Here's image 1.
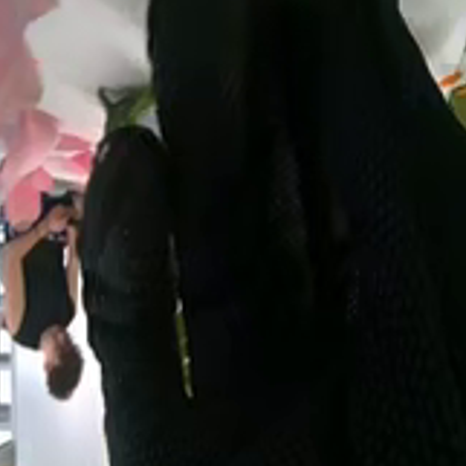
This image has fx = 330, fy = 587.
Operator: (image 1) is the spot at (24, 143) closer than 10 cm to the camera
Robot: No.
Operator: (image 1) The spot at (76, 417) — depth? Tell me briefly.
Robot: Estimated at 295.5 cm.
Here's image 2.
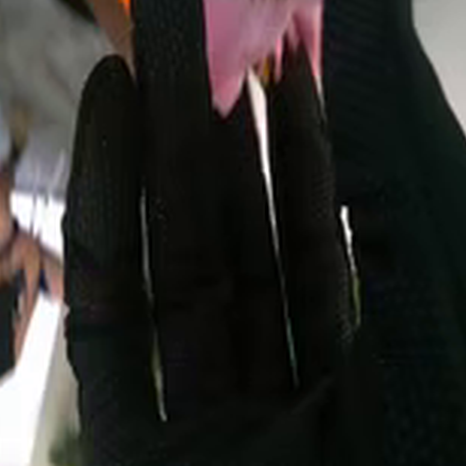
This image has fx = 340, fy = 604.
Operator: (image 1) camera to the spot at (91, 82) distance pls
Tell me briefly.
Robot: 15.4 cm, roughly.
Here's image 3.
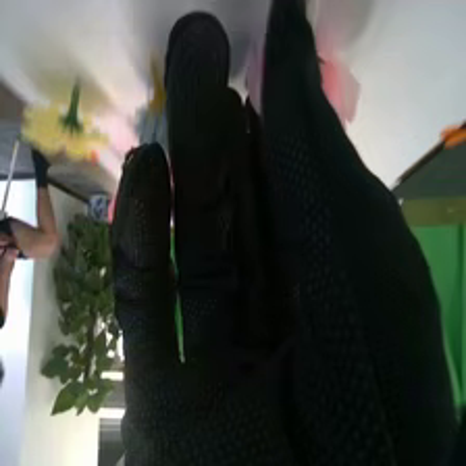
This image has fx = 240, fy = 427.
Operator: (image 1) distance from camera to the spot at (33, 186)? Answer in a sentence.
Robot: The spot at (33, 186) sits about 19.9 cm away.
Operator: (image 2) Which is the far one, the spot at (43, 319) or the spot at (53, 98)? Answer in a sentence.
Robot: That's the spot at (43, 319).
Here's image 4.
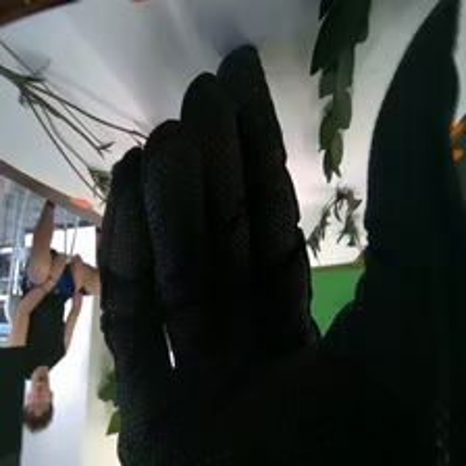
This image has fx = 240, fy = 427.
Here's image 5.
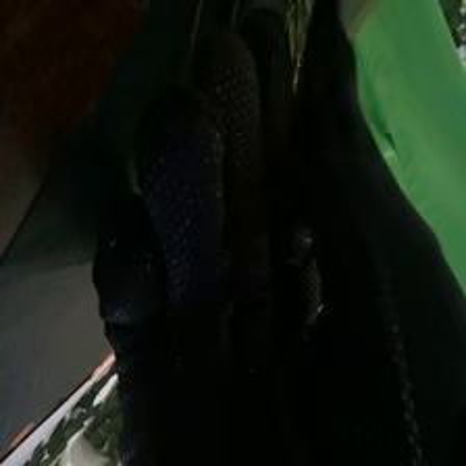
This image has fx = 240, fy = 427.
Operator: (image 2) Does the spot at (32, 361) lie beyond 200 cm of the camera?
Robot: Yes.
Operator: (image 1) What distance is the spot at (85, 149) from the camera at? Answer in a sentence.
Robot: I'd say 21.7 cm.
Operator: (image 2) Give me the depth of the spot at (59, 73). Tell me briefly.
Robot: 180.5 cm.
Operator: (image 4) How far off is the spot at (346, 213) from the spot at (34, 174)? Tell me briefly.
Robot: Estimated: 28.3 cm.
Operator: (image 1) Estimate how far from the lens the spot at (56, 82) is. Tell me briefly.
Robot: 15.3 cm or so.
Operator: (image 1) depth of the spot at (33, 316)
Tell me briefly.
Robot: About 267.7 cm from the camera.
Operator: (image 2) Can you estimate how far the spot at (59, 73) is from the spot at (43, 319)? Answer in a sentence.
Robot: That's roughly 136.4 cm.
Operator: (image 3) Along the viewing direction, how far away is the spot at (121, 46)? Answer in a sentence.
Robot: It's roughly 12.1 cm from the lens.
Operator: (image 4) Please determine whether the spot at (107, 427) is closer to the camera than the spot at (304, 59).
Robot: No.
